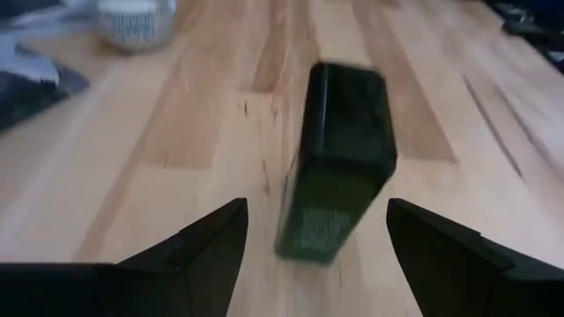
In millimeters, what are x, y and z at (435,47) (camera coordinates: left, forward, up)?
(-183, 342, 137)

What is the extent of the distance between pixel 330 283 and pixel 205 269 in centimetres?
10.2

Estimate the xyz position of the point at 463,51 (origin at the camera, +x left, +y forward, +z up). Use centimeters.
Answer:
(-21.9, 34.7, 13.5)

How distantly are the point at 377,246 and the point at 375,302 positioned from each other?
0.03m

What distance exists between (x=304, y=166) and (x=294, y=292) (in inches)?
3.07

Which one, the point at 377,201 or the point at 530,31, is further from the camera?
the point at 530,31

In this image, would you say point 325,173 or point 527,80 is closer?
point 325,173

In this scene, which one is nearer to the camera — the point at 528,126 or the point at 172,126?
the point at 172,126

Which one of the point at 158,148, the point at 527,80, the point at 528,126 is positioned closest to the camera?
the point at 158,148

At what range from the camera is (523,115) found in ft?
0.90

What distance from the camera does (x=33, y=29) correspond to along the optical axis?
24.0cm

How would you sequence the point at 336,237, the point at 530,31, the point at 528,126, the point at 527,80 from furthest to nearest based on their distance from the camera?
the point at 530,31 → the point at 527,80 → the point at 528,126 → the point at 336,237

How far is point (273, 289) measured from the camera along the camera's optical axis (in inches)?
5.67

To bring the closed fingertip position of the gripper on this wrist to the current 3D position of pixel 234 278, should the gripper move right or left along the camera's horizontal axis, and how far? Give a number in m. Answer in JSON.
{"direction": "left", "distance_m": 0.026}

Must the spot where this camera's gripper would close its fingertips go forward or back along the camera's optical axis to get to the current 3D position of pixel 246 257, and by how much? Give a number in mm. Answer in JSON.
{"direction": "forward", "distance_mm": 42}

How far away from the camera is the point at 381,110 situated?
11.1 cm

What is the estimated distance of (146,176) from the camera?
174 mm

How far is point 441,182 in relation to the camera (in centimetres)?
20.5

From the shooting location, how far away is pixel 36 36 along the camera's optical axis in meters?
0.24

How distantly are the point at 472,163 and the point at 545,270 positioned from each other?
198mm

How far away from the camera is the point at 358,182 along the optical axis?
0.10 m

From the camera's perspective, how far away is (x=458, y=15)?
424 mm

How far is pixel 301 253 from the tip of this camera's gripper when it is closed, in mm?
43

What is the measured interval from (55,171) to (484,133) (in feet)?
1.06

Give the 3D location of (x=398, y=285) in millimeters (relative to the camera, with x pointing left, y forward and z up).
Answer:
(-62, 154, -68)

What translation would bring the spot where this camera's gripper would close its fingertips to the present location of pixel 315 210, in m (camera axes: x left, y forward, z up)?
(-0.002, 0.006, -0.001)

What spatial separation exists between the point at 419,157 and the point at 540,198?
0.09m
